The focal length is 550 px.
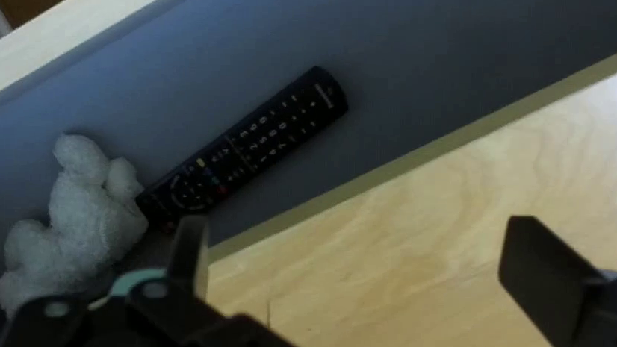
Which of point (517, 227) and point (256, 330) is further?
point (517, 227)

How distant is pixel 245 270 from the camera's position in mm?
287

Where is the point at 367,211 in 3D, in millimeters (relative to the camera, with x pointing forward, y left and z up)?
(281, -29, -19)

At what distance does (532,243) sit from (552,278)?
1.2 cm

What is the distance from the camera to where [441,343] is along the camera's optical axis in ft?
1.030

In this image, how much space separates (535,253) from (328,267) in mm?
152

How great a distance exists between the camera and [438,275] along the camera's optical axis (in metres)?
0.298

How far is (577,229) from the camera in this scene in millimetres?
295

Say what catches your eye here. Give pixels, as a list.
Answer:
- black remote control [244, 149]

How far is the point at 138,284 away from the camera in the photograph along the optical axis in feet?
0.369

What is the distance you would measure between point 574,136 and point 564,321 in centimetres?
16.4

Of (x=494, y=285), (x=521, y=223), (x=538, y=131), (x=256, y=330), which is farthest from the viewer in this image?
(x=494, y=285)

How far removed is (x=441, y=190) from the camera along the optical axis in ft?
0.920

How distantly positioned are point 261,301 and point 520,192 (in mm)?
143

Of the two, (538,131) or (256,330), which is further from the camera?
(538,131)

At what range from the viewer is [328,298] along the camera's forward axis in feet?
0.975

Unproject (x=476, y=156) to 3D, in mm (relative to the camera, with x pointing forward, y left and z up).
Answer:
(276, -80, 8)

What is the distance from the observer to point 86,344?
0.339ft
